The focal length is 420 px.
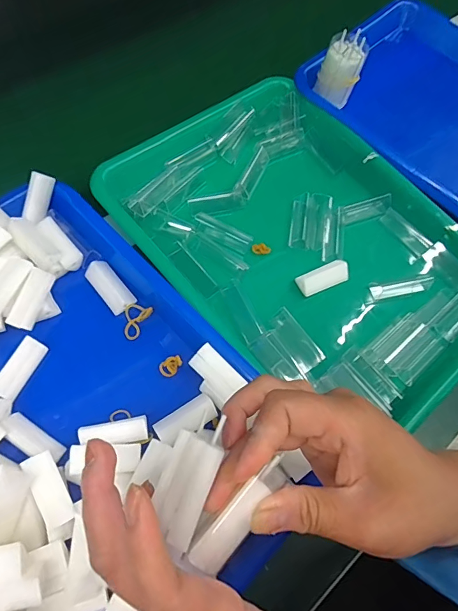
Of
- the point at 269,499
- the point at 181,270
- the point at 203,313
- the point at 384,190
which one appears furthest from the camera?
the point at 384,190

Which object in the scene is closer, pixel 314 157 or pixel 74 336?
pixel 74 336

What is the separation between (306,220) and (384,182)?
9.4 centimetres

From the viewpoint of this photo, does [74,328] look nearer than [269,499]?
No

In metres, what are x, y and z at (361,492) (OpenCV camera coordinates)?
(0.061, 0.086, 0.192)

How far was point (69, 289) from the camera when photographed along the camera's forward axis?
1.123 feet

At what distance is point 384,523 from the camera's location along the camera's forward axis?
184mm

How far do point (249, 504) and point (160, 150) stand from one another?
0.33m

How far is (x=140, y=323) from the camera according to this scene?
337mm

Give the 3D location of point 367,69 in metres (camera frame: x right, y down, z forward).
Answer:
(0.196, -0.334, 0.593)

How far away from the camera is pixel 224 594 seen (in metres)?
0.17

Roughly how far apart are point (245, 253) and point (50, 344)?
7.08 inches

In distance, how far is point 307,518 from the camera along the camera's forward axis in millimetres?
188

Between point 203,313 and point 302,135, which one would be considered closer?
point 203,313

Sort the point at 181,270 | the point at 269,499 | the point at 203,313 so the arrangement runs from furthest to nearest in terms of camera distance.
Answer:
1. the point at 181,270
2. the point at 203,313
3. the point at 269,499

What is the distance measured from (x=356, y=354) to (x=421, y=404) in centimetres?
6.8

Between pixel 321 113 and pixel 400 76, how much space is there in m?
0.24

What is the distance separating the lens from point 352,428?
0.627ft

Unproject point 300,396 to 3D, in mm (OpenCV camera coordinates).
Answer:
(33, 42, 195)

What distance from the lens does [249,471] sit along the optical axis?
185mm

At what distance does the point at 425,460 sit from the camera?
20.2 cm

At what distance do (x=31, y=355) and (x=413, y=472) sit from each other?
10.32 inches

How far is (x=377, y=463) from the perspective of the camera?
19.0cm
